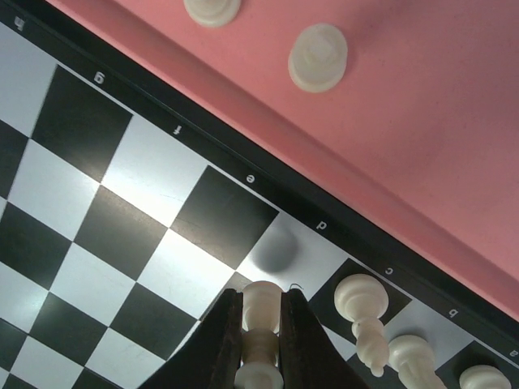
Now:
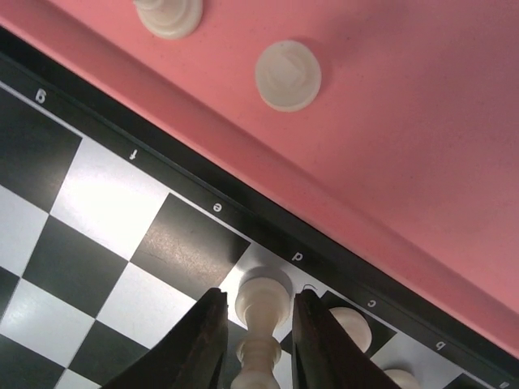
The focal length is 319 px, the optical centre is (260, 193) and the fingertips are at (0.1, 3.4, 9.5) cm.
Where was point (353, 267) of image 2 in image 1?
[372, 237]
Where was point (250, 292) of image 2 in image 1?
[278, 256]
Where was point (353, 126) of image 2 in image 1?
[374, 107]
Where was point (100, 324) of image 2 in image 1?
[140, 286]
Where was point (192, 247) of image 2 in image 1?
[226, 215]
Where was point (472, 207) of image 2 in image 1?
[485, 184]
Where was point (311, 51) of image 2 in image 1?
[342, 33]
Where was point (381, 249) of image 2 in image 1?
[399, 221]
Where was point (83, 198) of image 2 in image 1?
[131, 169]
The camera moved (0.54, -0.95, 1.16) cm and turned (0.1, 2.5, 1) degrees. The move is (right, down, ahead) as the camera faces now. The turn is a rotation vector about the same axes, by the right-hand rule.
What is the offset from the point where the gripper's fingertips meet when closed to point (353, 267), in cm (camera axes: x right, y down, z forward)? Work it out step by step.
Match in image 1: (372, 237)
Lens distortion: small
With the camera's turn undone = (372, 237) rotated by (-0.1, -2.5, -1) degrees = (357, 235)
Disparity in y = 235 - 267 = -32 px
Pixels from centre = 235 - 193 = 42 px
Depth = (focal length * move down - pixels from centre * move ahead) / disparity = (319 * (-0.95) - 42 * 1.16) / (-32) = (-303.05 - 48.72) / (-32) = -351.77 / (-32) = 11.0 cm
Right of the camera = (x - centre x) * depth / focal length = (353 - 260) * 11.0 / 319 = 3.2 cm
Down from the camera = (y - centre y) * depth / focal length = (267 - 193) * 11.0 / 319 = 2.6 cm
Offset = (right, down, depth) - fingertips = (3.2, 2.6, 11.0) - (0.1, 3.4, 9.5) = (3.1, -0.8, 1.5) cm
Would closing now pinch that exact spot? no
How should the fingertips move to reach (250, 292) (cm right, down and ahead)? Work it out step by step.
Match in image 1: (278, 256)
Lens distortion: small
With the camera's turn undone = (278, 256) rotated by (-0.1, -2.5, -1) degrees = (265, 256)
Disparity in y = 256 - 292 = -36 px
Pixels from centre = 256 - 193 = 63 px
Depth = (focal length * move down - pixels from centre * move ahead) / disparity = (319 * (-0.95) - 63 * 1.16) / (-36) = (-303.05 - 73.08) / (-36) = -376.13 / (-36) = 10.4 cm
Right of the camera = (x - centre x) * depth / focal length = (250 - 260) * 10.4 / 319 = -0.3 cm
Down from the camera = (y - centre y) * depth / focal length = (292 - 193) * 10.4 / 319 = 3.2 cm
Offset = (right, down, depth) - fingertips = (-0.3, 3.2, 10.4) - (0.1, 3.4, 9.5) = (-0.4, -0.2, 0.9) cm
Would closing now pinch that exact spot? maybe
